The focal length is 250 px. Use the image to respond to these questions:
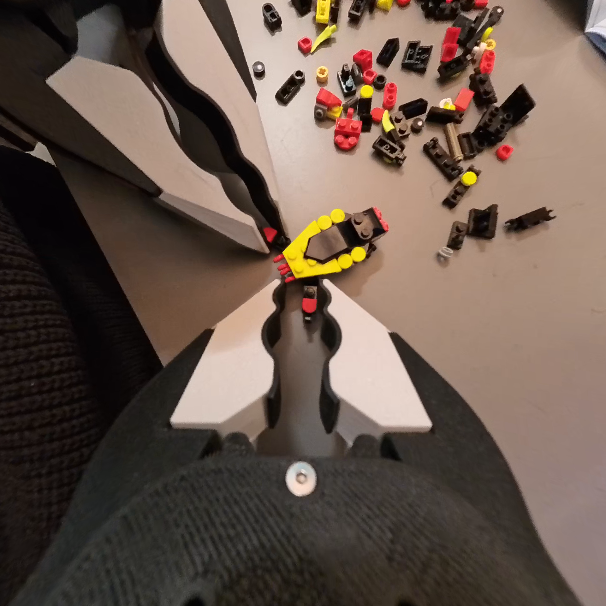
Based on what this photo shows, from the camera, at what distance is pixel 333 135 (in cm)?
16.4

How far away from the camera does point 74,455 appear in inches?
4.12

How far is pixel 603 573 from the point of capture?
0.141 metres

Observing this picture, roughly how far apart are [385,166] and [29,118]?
16.3 cm

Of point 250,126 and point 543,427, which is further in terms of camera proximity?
point 543,427

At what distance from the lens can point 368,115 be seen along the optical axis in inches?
6.24

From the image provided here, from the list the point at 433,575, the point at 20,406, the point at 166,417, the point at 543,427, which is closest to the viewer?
the point at 433,575

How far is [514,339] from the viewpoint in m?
0.153

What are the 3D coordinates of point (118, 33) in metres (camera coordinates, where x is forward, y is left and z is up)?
(0.095, 0.069, 0.101)

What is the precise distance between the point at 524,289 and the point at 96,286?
0.258m

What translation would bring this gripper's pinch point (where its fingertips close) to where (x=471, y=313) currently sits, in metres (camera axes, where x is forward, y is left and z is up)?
(0.002, -0.102, -0.021)

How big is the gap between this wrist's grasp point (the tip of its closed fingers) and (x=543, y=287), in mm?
147

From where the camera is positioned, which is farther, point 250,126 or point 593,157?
point 593,157

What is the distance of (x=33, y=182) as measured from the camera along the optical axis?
0.526 feet

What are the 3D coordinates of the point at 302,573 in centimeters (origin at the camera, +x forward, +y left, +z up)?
(3.9, 0.0, -4.2)

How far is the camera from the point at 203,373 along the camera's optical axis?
3.02 inches

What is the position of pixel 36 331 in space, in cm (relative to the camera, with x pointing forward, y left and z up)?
(10.2, 10.7, -1.1)

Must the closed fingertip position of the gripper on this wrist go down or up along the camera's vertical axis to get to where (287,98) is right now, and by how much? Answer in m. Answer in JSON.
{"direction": "up", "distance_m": 0.117}

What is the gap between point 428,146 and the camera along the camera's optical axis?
159mm

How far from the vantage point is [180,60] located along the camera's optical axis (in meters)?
0.096

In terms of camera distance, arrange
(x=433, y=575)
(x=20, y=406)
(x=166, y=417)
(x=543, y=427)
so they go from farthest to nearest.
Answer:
(x=543, y=427) → (x=20, y=406) → (x=166, y=417) → (x=433, y=575)

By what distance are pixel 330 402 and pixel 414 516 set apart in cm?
3.2

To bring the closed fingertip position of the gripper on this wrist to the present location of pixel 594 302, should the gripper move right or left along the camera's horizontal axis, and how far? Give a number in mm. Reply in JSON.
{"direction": "right", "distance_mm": 177}

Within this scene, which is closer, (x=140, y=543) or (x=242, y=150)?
(x=140, y=543)

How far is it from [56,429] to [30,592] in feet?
0.273

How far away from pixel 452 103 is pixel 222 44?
141 mm

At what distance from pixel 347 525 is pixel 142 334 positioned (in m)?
0.160
